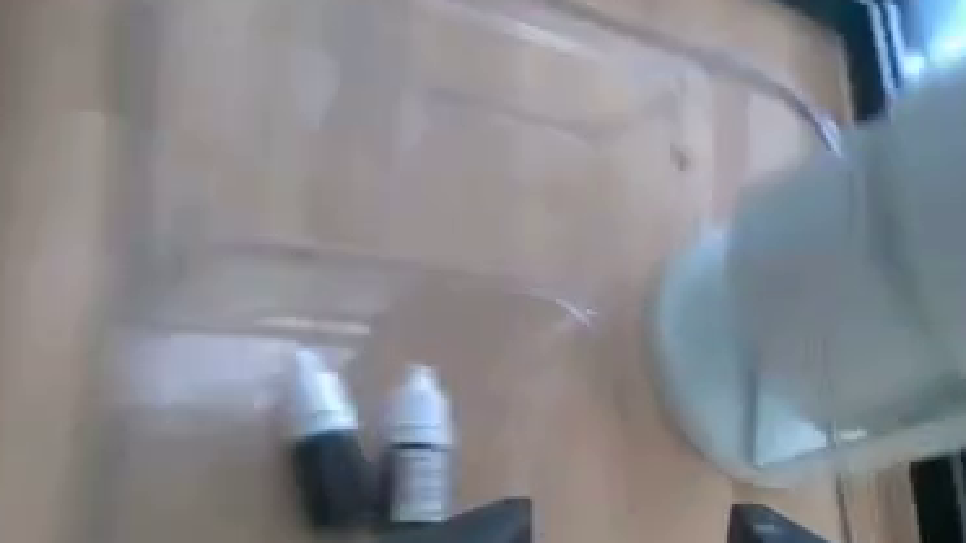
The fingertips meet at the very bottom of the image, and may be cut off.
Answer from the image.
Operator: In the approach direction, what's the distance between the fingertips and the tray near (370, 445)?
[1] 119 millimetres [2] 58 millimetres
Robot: 1
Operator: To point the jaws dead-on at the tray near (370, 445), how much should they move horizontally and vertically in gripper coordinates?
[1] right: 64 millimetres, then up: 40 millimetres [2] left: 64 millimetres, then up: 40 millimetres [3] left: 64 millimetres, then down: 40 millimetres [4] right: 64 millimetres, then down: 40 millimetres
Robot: 3
